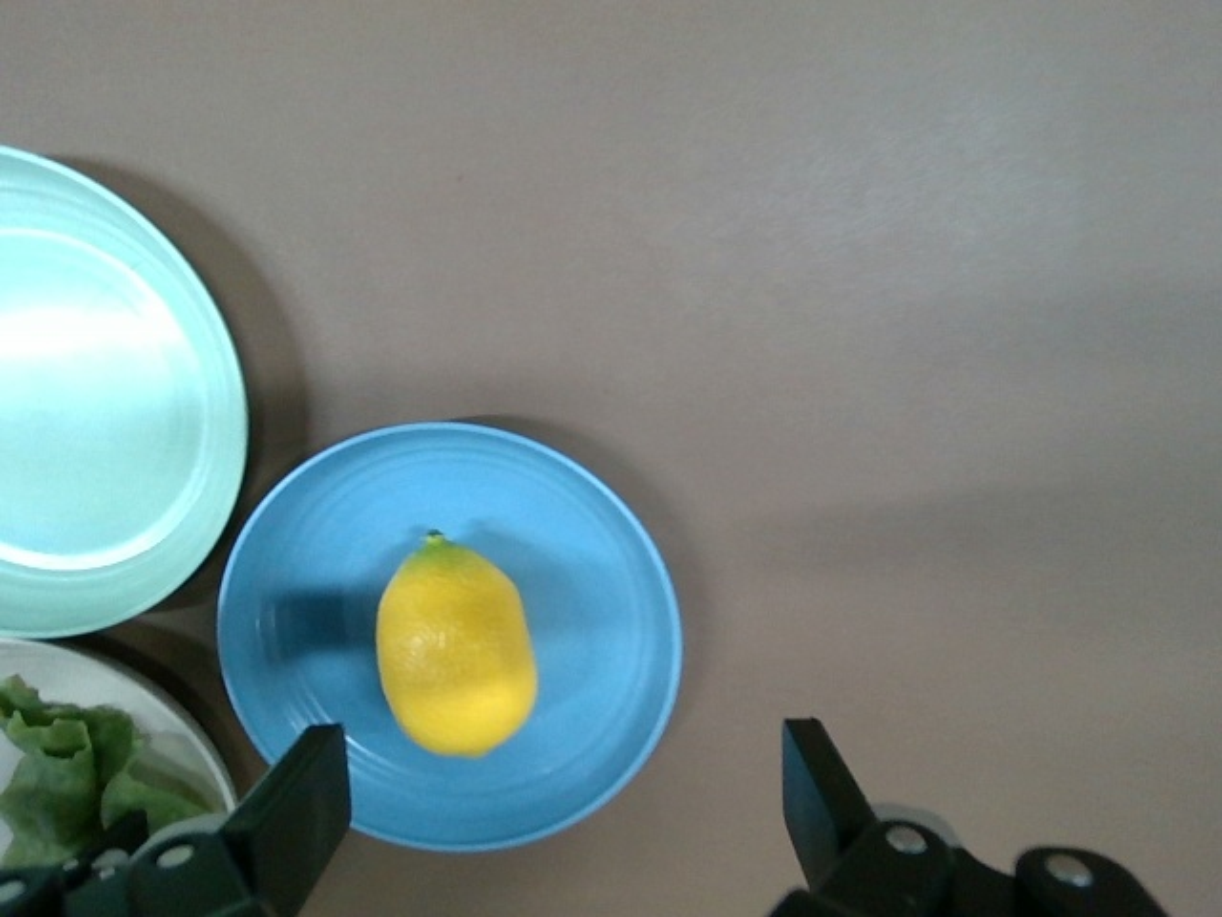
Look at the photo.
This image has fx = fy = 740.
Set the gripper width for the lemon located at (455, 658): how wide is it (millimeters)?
58mm.
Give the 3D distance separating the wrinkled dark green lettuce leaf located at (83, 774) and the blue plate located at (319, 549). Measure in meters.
0.151m.
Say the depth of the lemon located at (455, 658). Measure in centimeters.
27.8cm.
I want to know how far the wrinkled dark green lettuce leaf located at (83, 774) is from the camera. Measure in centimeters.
33.1cm.
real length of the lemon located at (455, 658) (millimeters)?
91mm.
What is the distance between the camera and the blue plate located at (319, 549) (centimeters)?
32.4cm.
